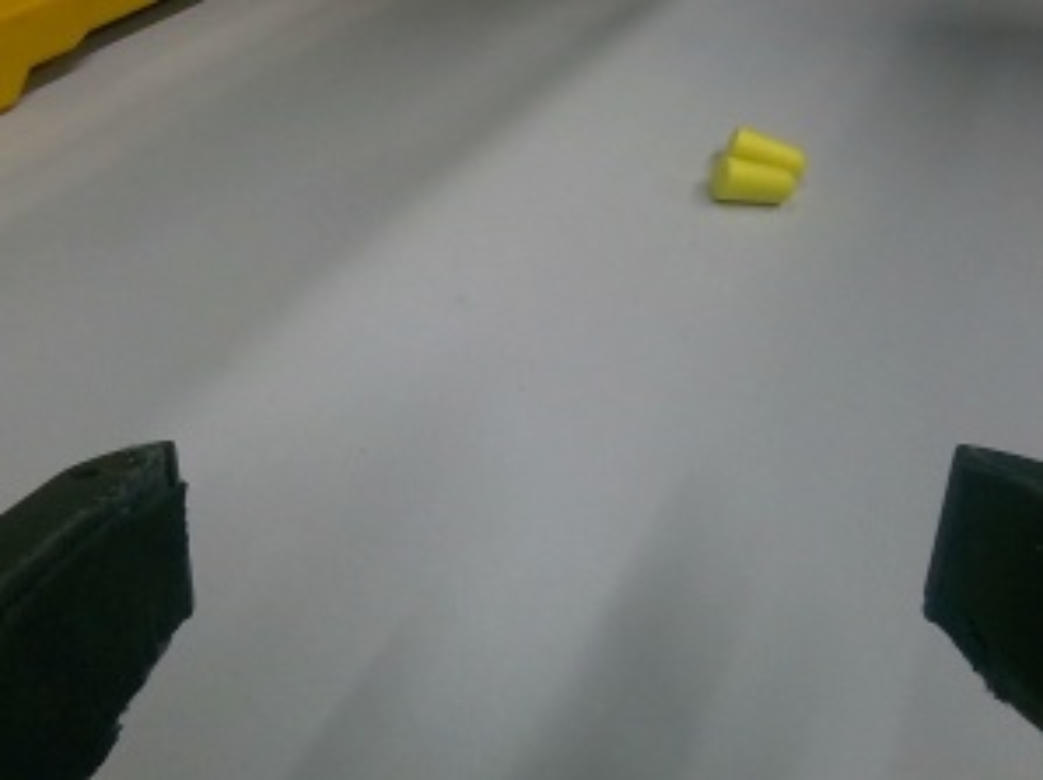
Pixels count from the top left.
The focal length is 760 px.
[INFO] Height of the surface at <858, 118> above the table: 0.0 cm
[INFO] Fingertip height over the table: 4.0 cm
